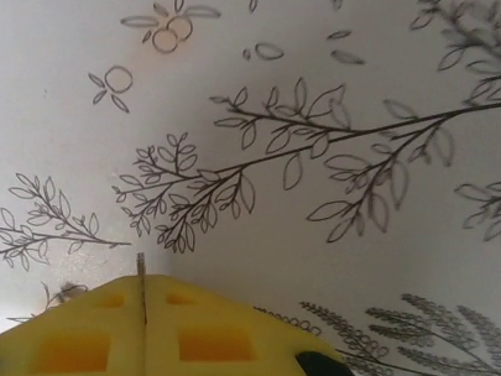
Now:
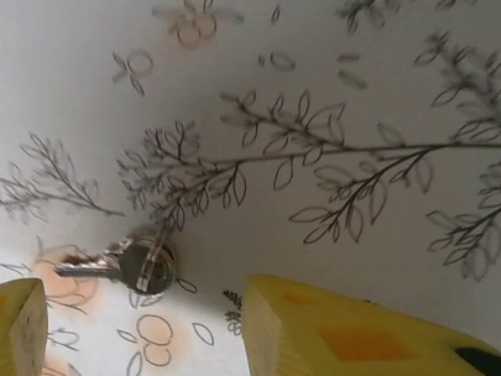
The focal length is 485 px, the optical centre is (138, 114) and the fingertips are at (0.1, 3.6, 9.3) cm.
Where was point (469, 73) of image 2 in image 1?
[472, 29]
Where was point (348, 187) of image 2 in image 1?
[364, 174]
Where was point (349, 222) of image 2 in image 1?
[372, 211]
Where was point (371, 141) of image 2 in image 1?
[380, 120]
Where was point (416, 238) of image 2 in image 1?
[448, 216]
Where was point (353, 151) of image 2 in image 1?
[362, 134]
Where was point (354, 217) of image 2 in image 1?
[376, 205]
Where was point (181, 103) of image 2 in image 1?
[169, 114]
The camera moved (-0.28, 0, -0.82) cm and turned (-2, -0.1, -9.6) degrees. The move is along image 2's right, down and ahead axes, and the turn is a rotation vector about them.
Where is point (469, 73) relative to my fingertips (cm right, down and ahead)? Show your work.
Match in image 1: (472, 29)
Lens distortion: small
Without the rotation = (472, 29) rotated by (2, 0.1, 9.6) degrees = (486, 69)
Disparity in x = 486 - 469 = 17 px
Pixels from centre = 486 - 138 = 348 px
Depth = (focal length * move right - pixels from centre * move ahead) / disparity = (485 * (-0.28) - 348 * (-0.82)) / 17 = (-135.8 - (-285.36)) / 17 = 149.56 / 17 = 8.8 cm
Right of the camera = (x - centre x) * depth / focal length = (469 - 138) * 8.8 / 485 = 6.0 cm
Down from the camera = (y - centre y) * depth / focal length = (73 - 114) * 8.8 / 485 = -0.7 cm
From the fingertips = (right, down, depth) - fingertips = (6.0, -0.7, 8.8) - (0.1, 3.6, 9.3) = (5.9, -4.3, -0.5) cm
Between the fingers? no
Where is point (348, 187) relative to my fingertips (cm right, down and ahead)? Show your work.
Match in image 1: (364, 174)
Lens distortion: small
Without the rotation = (364, 174) rotated by (2, 0.1, 9.6) degrees = (352, 194)
Disparity in y = 194 - 187 = 7 px, too small to triangulate
Depth by eye: about 9.9 cm
Right of the camera = (x - centre x) * depth / focal length = (348 - 138) * 9.9 / 485 = 4.3 cm
Down from the camera = (y - centre y) * depth / focal length = (187 - 114) * 9.9 / 485 = 1.5 cm
From the fingertips = (right, down, depth) - fingertips = (4.3, 1.5, 9.9) - (0.1, 3.6, 9.3) = (4.2, -2.1, 0.6) cm
Between the fingers? maybe
